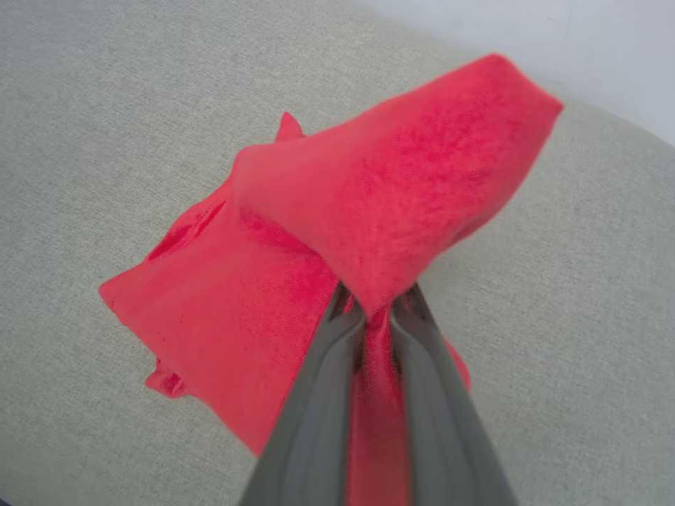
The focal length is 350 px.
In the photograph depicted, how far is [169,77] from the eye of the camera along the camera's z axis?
30.5 cm

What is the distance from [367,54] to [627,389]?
36.4cm

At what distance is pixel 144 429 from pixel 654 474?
13.66 inches

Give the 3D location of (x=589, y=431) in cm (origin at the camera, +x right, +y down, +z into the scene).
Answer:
(17.5, 12.6, 22.0)

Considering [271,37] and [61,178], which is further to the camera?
[271,37]

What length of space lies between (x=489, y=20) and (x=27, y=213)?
57.7cm

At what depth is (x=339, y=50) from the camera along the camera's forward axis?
0.329 metres

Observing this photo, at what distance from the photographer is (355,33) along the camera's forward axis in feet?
1.126

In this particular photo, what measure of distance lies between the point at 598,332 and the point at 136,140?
1.273ft

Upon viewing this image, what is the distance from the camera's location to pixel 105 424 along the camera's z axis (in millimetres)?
227

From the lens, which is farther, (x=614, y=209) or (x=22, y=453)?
(x=614, y=209)

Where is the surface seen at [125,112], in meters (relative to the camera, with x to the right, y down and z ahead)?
(-0.172, -0.114, 0.290)

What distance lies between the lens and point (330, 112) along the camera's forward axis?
0.968 feet

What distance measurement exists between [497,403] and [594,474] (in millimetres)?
83

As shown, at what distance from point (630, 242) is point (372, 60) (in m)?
0.289

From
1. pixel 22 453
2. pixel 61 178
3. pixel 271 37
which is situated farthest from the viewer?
pixel 271 37

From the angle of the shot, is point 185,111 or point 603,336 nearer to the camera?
point 603,336

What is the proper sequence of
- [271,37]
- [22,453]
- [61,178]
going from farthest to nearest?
[271,37]
[61,178]
[22,453]

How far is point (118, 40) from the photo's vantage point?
12.63 inches

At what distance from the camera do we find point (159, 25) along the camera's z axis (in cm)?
33.0

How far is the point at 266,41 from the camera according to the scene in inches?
12.89

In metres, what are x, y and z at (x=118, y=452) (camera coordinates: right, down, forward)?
(-0.137, 0.125, 0.224)

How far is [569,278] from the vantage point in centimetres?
25.4
